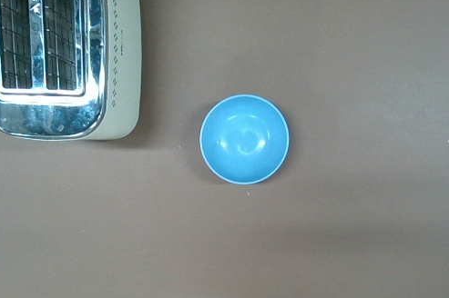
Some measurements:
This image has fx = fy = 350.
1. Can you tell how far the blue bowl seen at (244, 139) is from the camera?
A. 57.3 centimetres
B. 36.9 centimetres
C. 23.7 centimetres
A
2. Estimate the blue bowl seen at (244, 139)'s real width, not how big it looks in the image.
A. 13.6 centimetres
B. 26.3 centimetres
A
